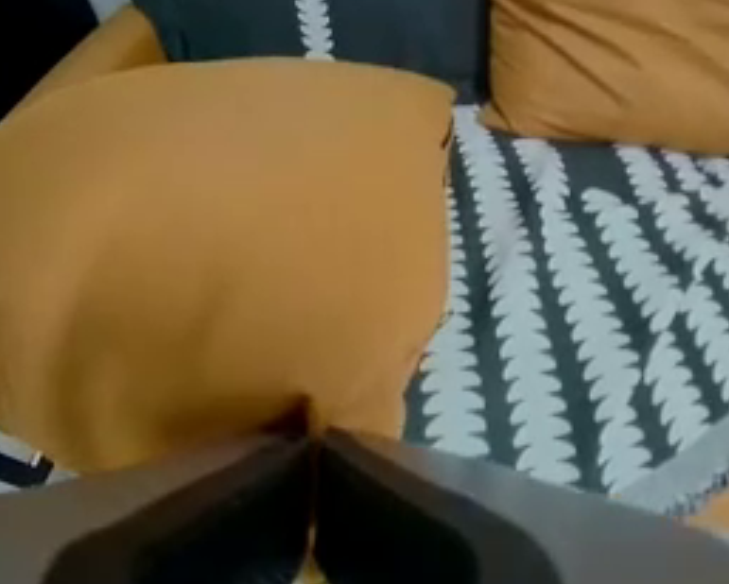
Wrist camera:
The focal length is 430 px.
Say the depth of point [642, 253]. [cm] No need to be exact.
38 cm
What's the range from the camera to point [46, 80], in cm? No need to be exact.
38 cm
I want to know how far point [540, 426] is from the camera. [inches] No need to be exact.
13 in
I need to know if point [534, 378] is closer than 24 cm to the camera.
no
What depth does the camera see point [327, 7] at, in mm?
510 mm
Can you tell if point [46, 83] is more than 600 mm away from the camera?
no
